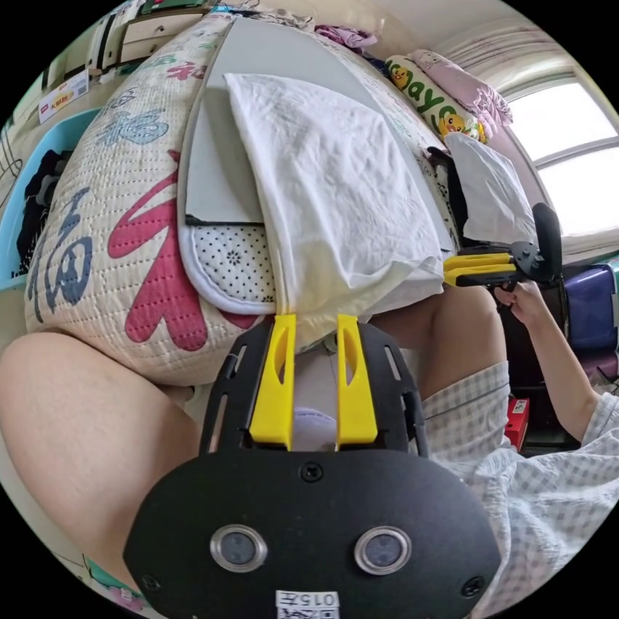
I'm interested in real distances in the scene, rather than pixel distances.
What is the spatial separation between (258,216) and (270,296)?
62 mm

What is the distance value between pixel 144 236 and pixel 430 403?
42.9 centimetres

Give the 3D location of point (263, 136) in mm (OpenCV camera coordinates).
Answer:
(-45, -163, 149)

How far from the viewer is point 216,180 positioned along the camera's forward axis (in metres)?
0.130

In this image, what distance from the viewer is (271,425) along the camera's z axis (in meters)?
0.063

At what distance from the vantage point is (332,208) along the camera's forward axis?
6.81 inches

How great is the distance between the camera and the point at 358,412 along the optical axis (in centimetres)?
6.6

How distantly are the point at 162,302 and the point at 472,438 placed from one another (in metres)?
0.432

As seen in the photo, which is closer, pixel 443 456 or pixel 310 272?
pixel 310 272

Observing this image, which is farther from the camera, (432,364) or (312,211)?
(432,364)

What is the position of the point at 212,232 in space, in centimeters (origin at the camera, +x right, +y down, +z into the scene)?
(-6.8, -5.4, 12.7)

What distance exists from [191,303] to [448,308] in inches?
16.30

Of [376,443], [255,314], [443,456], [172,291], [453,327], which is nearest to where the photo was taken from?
[376,443]

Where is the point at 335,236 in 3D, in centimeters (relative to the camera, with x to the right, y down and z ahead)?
(2.3, -6.4, 17.1)

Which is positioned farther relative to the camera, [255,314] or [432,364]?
[432,364]

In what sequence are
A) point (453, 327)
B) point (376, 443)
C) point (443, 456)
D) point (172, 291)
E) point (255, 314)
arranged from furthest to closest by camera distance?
point (453, 327)
point (443, 456)
point (255, 314)
point (172, 291)
point (376, 443)

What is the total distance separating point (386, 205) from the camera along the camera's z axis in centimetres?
20.5

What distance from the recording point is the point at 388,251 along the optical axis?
20.1 cm

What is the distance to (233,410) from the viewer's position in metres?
0.067

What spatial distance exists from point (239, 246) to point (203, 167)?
0.251ft

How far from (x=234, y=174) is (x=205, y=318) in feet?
0.380

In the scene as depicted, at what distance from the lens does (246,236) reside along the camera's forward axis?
0.141m

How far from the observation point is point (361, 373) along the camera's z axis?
0.265 ft
